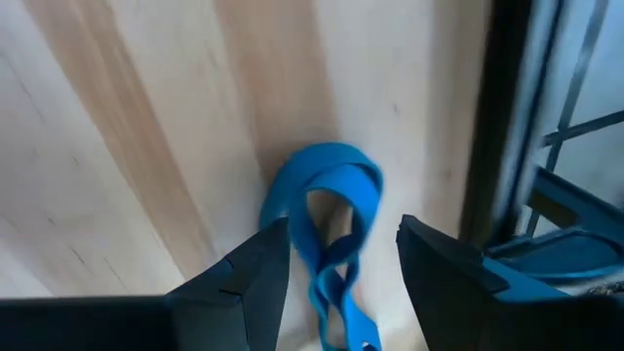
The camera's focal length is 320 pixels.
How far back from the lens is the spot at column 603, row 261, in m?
Roughly 0.16 metres from the viewpoint.

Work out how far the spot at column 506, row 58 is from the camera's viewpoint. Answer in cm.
Roughly 12 centimetres from the viewpoint.

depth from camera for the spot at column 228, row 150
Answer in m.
Somewhere near 0.11 metres.

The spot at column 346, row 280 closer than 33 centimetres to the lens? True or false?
True.

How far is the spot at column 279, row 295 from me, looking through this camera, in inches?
3 inches, roughly.

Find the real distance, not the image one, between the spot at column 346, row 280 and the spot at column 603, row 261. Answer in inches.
The distance is about 5 inches.

